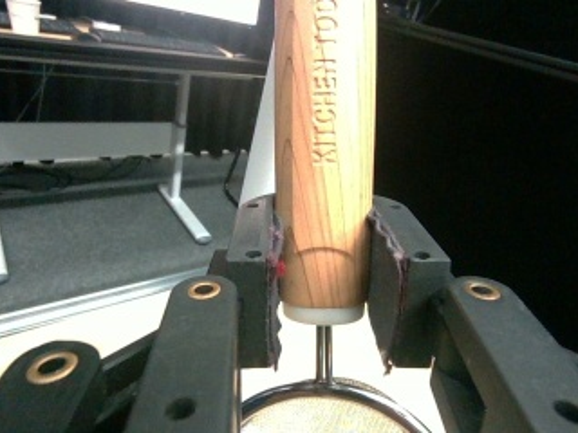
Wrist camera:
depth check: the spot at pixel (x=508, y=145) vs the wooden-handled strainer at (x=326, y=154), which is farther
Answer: spot at pixel (x=508, y=145)
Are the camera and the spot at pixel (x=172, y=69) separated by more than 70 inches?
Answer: nope
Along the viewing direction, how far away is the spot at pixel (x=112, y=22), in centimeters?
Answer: 132.1
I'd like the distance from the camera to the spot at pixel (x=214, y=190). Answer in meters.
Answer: 1.948
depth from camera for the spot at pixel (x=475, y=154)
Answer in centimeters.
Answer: 108.1
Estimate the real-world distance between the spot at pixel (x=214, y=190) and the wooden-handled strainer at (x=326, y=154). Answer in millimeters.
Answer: 1898
